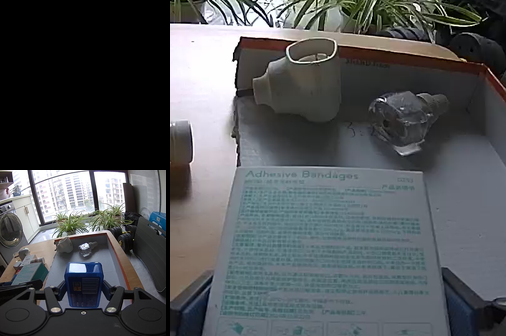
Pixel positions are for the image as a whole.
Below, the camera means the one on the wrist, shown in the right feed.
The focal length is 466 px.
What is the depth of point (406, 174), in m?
0.160
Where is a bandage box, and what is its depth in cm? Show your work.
Pixel: (331, 277)
Endpoints: (211, 289), (443, 292)
Apparent size = √((443 − 211)² + (292 − 289)²) = 232 px
Physical size ≈ 6.5 cm
Distance from the camera = focal length × physical size ÷ apparent size = 466 × 6.5 ÷ 232 = 13.1 cm
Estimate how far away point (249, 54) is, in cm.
36.0
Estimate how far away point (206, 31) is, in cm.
45.2
